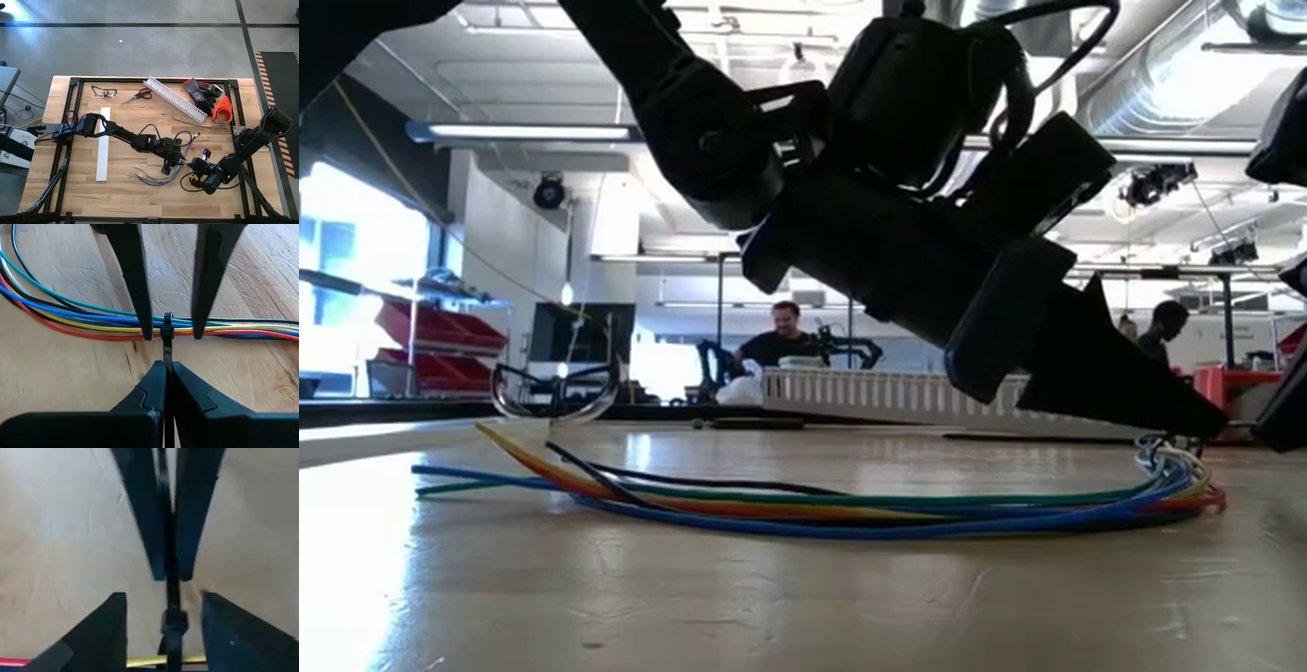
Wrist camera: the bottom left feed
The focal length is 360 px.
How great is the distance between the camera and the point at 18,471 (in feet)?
0.647

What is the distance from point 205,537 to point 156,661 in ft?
0.193

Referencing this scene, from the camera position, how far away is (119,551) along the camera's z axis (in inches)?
6.13

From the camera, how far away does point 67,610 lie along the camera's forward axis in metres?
0.140

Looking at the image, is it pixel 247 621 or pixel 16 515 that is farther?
pixel 16 515

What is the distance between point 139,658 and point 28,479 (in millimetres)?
120

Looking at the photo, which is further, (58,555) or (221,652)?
(58,555)

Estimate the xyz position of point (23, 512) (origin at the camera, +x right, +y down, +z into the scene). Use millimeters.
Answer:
(-63, -24, 176)

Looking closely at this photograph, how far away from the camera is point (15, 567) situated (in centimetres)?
15.5

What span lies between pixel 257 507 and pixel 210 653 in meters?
0.090

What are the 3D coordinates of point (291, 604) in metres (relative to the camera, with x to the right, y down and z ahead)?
(0.051, 0.016, 0.133)

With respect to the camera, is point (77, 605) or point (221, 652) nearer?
point (221, 652)

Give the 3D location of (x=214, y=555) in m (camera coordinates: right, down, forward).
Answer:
(0.026, -0.002, 0.150)

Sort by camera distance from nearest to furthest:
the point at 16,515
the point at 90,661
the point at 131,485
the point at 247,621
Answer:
1. the point at 90,661
2. the point at 247,621
3. the point at 131,485
4. the point at 16,515

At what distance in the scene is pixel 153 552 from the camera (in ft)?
0.383

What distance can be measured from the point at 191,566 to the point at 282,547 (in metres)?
0.051

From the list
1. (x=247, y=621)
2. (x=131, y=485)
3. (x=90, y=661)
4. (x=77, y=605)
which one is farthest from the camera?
(x=77, y=605)

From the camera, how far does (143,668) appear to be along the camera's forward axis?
122 mm

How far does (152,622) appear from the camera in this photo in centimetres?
13.3

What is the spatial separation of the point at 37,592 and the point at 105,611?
0.220 feet

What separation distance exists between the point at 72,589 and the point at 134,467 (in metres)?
0.061

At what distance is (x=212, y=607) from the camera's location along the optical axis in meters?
0.094

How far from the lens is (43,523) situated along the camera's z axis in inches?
6.72
